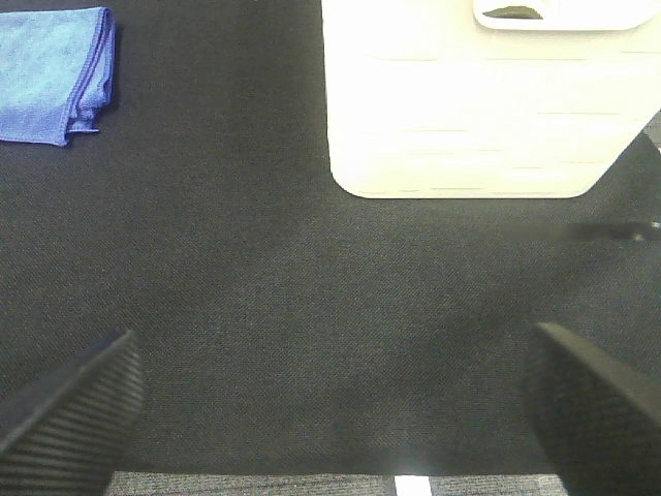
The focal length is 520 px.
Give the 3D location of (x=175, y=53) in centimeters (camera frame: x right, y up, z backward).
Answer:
(-15.4, 17.5, -51.5)

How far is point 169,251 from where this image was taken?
388mm

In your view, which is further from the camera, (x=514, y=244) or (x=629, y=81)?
(x=514, y=244)

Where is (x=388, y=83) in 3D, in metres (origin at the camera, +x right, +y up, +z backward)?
(0.034, 0.087, -0.305)

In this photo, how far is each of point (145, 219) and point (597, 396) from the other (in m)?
0.369

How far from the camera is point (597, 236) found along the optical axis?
41.0cm

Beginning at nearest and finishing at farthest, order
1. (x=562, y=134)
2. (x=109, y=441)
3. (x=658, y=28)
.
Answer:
(x=109, y=441), (x=658, y=28), (x=562, y=134)

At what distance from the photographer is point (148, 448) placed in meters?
0.311

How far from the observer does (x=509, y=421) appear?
32.8cm

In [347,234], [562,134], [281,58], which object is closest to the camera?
[562,134]

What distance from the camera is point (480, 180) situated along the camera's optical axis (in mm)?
395

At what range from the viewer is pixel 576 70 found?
29.9 centimetres

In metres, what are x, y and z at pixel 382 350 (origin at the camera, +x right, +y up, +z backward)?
(0.035, -0.082, -0.351)

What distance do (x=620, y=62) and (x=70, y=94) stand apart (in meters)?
0.419

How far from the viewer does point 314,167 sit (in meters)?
0.439

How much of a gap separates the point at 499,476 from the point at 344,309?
0.459 ft

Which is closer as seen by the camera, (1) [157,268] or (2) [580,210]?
(1) [157,268]

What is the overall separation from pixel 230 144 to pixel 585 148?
0.279m

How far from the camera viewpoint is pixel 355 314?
365 millimetres

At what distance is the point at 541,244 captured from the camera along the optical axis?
1.324 feet

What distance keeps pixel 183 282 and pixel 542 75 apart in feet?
0.892

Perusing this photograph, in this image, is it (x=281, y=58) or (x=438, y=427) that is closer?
(x=438, y=427)
